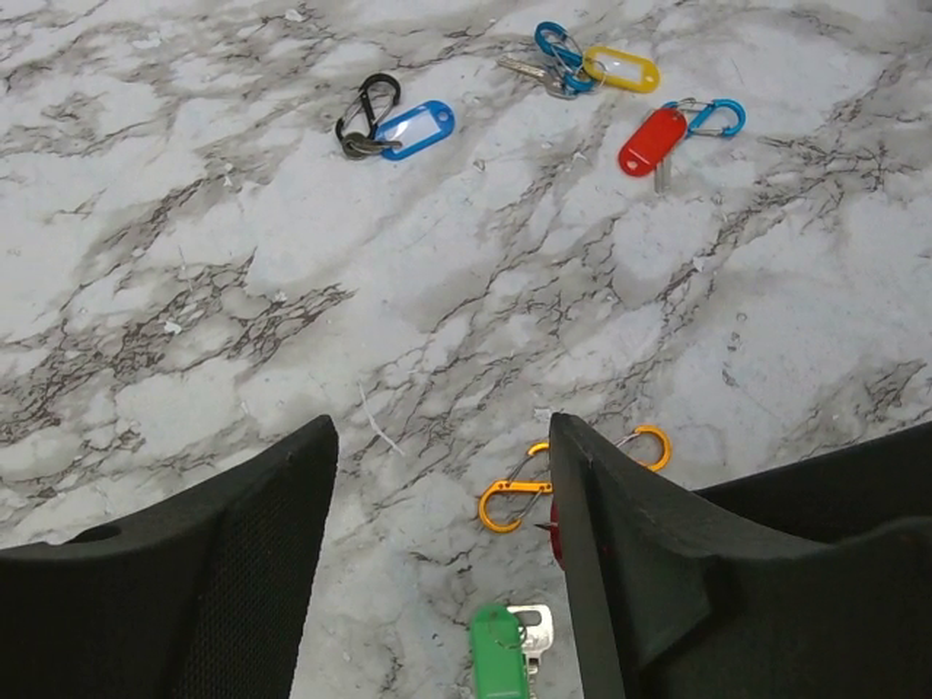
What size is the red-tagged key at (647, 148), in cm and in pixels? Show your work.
Real size ≈ 4.9 cm
Edges: (626, 173), (679, 111)
Size in pixels = √((679 − 626)² + (173 − 111)²) = 82 px
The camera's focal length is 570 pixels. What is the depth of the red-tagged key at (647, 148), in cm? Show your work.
Distance = focal length × real size / size in pixels = 570 × 4.9 / 82 = 34.1 cm
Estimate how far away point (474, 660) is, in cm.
25.0
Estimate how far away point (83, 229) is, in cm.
29.8
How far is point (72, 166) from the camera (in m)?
0.31
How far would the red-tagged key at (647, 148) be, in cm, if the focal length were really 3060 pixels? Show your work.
Distance = focal length × real size / size in pixels = 3060 × 4.9 / 82 = 182.9 cm
